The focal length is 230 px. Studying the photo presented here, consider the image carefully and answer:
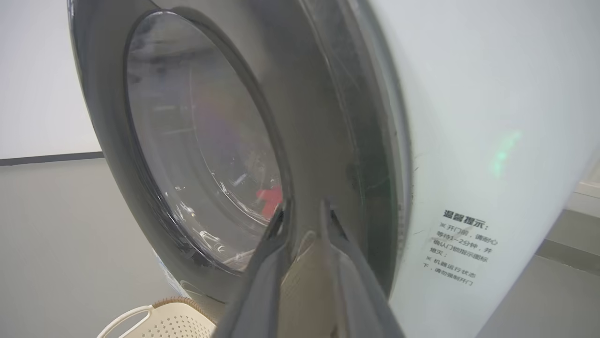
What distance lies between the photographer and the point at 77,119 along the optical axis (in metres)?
1.200

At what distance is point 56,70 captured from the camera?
1.082m

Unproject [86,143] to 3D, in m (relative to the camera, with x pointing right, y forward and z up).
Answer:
(-1.216, 1.260, 0.146)

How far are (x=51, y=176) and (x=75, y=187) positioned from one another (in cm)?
26.6

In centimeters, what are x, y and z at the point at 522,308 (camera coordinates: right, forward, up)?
(58.3, 56.5, -36.4)

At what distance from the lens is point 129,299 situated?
56.5 centimetres

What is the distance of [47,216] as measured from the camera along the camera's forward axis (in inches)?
33.68

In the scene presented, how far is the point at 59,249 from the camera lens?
0.706 metres

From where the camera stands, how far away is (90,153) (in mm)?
1292

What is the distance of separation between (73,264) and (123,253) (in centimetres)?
13.8

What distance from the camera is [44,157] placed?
1259mm

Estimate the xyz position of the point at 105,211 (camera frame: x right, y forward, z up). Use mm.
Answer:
(-784, 902, -170)

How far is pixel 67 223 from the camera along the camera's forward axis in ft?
2.704

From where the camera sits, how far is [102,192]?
1023mm
